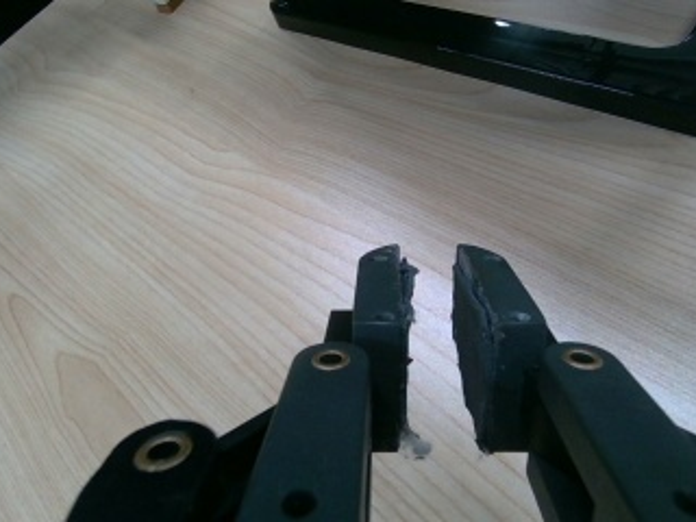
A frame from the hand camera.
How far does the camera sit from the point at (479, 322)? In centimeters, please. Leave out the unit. 8
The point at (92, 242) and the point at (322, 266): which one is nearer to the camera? point at (322, 266)
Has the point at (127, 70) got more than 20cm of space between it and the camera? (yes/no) yes
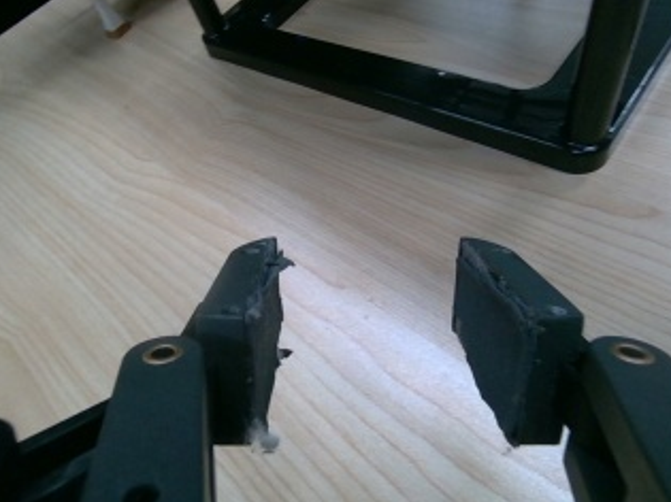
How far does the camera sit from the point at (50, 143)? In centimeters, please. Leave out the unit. 32
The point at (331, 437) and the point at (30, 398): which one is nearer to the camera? point at (331, 437)
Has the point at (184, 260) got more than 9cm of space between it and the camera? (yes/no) yes
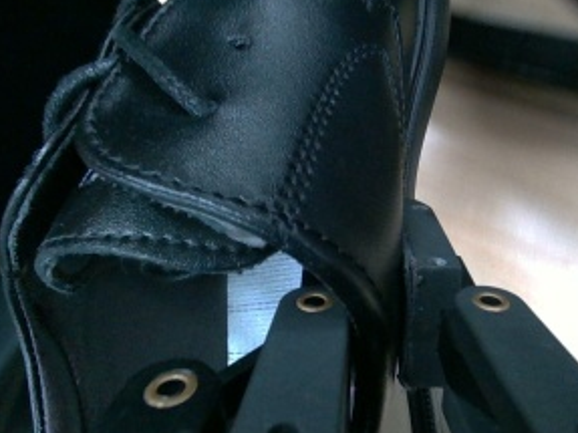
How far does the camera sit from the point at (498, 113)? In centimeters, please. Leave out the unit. 24
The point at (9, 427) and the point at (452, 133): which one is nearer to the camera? point at (452, 133)
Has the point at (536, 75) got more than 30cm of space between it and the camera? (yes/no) no
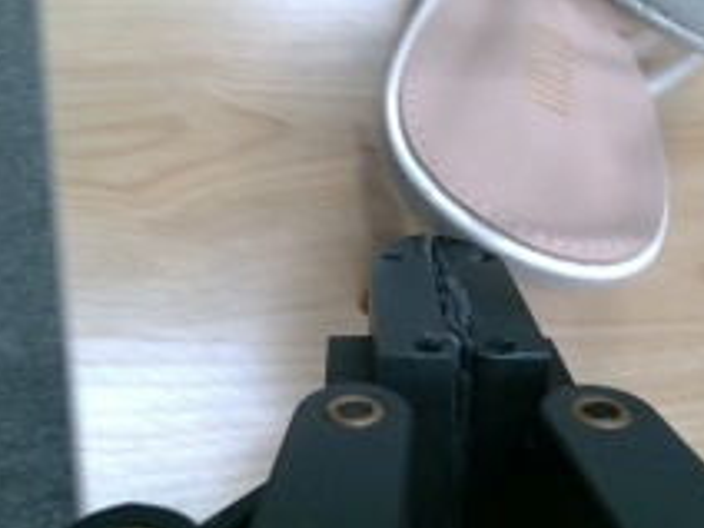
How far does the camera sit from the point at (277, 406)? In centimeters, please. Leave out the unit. 15
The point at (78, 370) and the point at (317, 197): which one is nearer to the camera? point at (78, 370)
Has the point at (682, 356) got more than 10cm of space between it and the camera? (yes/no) yes
